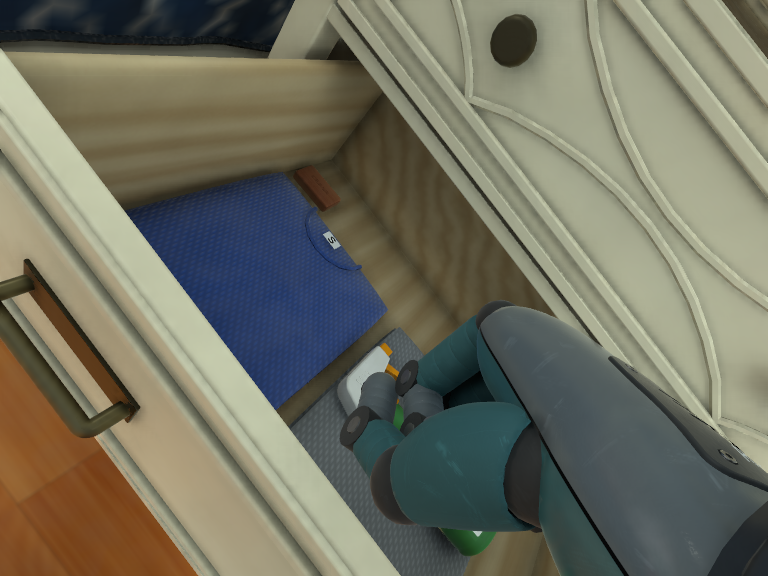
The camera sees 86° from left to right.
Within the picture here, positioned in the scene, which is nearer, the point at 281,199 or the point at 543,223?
the point at 543,223

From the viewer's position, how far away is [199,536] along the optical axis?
0.296 m

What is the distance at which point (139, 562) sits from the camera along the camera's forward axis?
630 millimetres

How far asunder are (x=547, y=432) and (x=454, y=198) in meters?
0.530

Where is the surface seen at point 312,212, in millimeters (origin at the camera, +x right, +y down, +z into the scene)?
(-96, -101, 548)

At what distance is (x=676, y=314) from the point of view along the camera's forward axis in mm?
343

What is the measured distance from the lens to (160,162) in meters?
0.391

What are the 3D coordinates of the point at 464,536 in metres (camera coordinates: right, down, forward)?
(0.081, 0.249, 0.411)

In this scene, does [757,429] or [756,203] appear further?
[757,429]

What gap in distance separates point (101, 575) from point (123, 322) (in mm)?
634

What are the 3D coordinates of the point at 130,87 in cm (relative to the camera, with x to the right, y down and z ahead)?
(-18.2, -14.4, 29.5)

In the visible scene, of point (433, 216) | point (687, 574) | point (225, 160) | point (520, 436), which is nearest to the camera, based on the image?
point (687, 574)

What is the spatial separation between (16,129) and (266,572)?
10.59 inches

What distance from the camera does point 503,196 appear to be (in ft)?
1.250

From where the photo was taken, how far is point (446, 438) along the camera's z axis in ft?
0.326

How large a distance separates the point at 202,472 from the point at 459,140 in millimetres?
333

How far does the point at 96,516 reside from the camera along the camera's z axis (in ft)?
2.052

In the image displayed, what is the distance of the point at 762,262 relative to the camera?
29.9 centimetres

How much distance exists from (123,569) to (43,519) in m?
0.136

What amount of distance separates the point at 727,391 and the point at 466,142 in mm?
310

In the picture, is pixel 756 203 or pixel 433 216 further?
pixel 433 216

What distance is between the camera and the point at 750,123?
273 mm

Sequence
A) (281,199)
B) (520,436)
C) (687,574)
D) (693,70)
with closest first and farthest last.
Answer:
(687,574)
(520,436)
(693,70)
(281,199)
